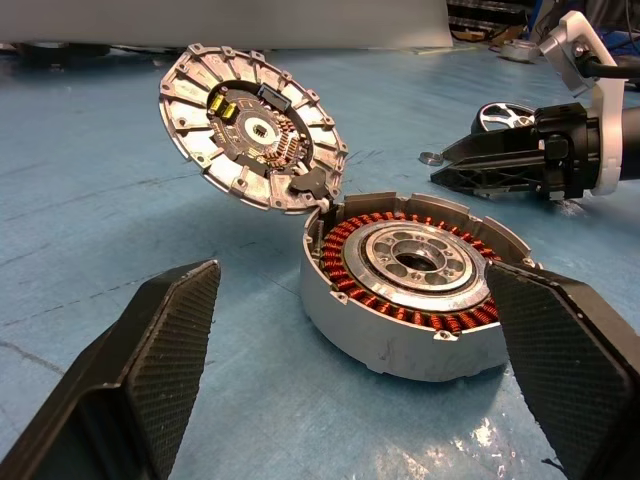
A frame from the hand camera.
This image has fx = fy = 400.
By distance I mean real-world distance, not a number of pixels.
- dist point (204, 350) to point (405, 411): 7.5 centimetres.
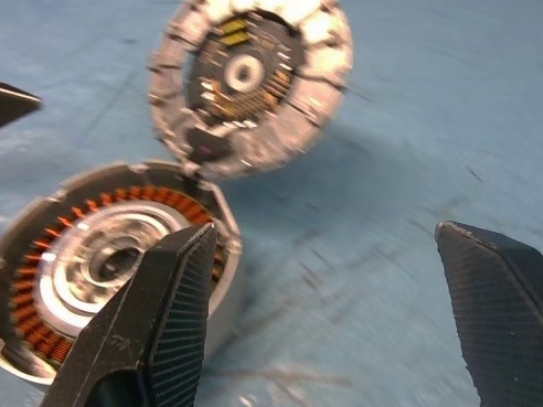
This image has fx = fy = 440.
- dist point (252, 94) to point (397, 266): 9.6 centimetres.
